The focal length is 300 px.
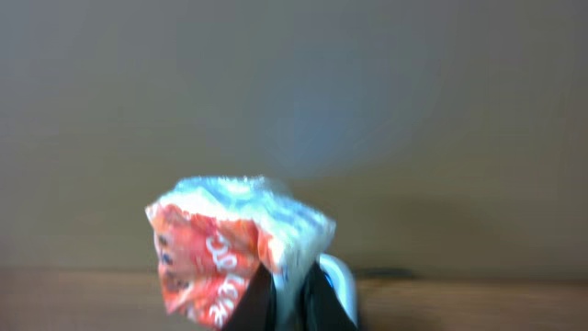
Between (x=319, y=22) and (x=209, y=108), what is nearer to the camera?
(x=319, y=22)

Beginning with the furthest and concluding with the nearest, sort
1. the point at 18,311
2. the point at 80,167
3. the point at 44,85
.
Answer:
the point at 18,311 → the point at 80,167 → the point at 44,85

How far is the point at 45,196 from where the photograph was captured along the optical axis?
0.349 meters

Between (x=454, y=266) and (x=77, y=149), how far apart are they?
351 millimetres

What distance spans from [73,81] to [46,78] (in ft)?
0.089

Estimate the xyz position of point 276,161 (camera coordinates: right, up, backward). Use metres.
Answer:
(-0.011, 0.003, -0.223)

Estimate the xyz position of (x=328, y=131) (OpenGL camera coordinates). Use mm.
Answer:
(24, 21, -196)

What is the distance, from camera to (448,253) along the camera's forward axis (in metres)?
0.235

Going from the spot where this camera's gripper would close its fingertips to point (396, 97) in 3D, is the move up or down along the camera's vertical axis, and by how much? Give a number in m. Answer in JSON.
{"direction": "up", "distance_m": 0.073}

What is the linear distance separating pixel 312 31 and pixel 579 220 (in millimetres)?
202

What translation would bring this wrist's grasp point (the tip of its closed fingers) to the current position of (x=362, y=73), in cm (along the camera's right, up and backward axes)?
(4.0, 8.6, -7.2)

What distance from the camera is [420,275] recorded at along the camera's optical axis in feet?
0.844

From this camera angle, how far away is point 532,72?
144mm

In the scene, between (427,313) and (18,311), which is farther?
(18,311)

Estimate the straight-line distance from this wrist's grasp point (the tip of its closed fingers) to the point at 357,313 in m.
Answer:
0.187

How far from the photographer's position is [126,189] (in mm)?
297

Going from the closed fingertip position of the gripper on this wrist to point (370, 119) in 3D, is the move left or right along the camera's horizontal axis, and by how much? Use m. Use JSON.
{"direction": "right", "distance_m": 0.049}

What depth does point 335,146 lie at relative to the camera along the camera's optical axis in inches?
7.92

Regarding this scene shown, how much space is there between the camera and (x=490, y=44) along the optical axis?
14.2 cm

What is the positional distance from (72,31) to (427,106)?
236 millimetres

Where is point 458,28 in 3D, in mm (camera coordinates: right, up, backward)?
(80, 66, -141)

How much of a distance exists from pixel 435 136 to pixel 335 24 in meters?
0.088

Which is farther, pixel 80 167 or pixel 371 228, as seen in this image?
pixel 80 167

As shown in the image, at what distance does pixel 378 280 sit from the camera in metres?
0.267

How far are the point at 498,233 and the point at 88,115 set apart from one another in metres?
0.332

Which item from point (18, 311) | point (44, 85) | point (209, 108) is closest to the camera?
point (209, 108)

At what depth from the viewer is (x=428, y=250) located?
0.238m
